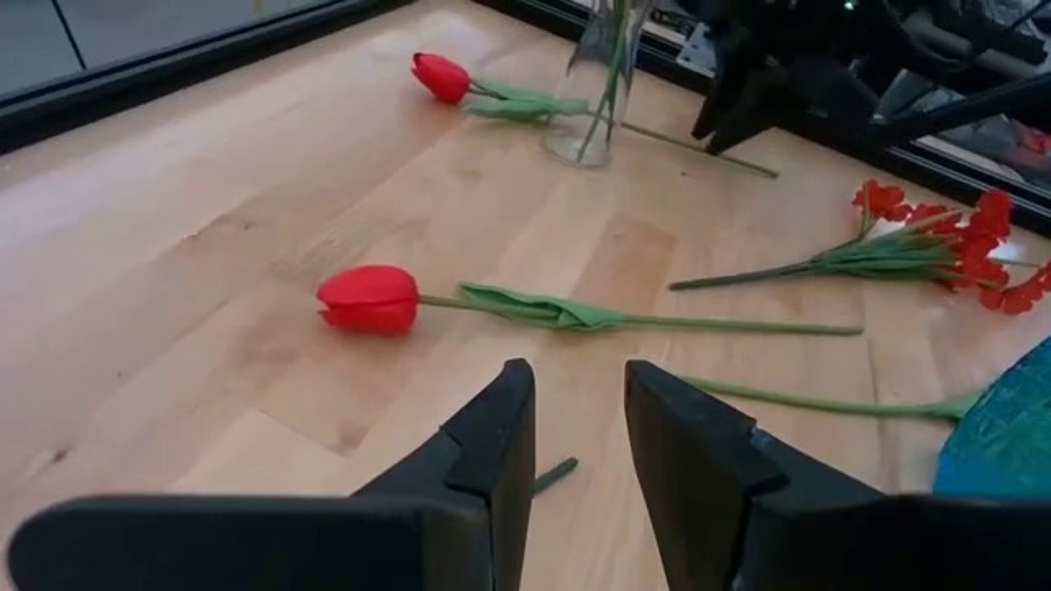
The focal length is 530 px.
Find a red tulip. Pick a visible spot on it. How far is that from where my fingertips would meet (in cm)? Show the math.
Where the fingertips would meet: pixel (579, 393), depth ≈ 11.0 cm
Red tulip: pixel (370, 296), depth ≈ 24.5 cm
Forward = object depth - fingertip depth = 24.5 - 11.0 = 13.5 cm
Right of the fingertips ≈ -8.4 cm
Down from the fingertips ≈ -2.1 cm
Distance = √(forward² + right² + down²) = √(13.5² + (-8.4)² + (-2.1)²) = 16.0 cm
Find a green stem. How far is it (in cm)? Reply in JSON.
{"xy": [647, 320], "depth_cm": 31.5}
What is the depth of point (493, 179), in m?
0.381
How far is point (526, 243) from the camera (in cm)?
34.0
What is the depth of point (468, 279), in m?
0.306
